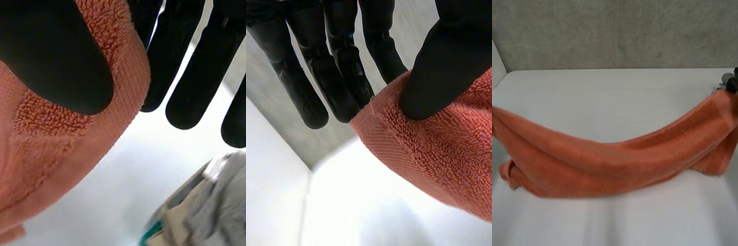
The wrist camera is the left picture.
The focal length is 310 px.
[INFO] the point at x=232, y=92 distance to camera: 68 centimeters
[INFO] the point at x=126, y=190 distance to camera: 37 centimeters
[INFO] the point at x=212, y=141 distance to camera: 53 centimeters
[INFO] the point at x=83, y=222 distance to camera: 32 centimeters
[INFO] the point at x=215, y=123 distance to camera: 57 centimeters
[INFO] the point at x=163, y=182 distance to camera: 41 centimeters
